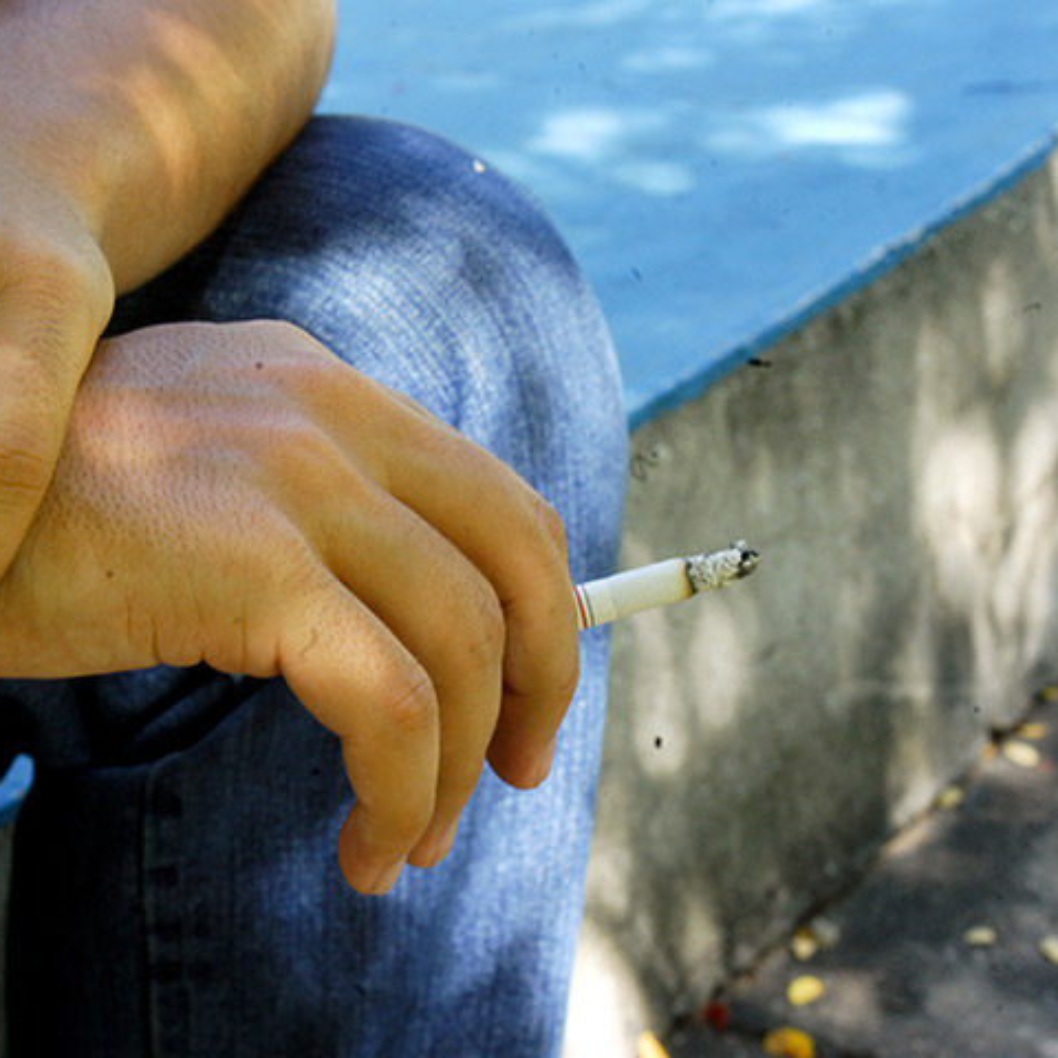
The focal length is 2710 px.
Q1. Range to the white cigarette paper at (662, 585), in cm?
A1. Estimated at 50.4 cm.

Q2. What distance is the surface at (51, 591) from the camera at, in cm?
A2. Estimated at 47.0 cm.

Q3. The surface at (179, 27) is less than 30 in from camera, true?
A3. yes

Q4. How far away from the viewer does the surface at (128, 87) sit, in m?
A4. It's 0.556 m away.

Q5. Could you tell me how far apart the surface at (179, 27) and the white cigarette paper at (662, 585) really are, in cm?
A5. That's roughly 16.5 cm.

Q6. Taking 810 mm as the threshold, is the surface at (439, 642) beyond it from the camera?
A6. no

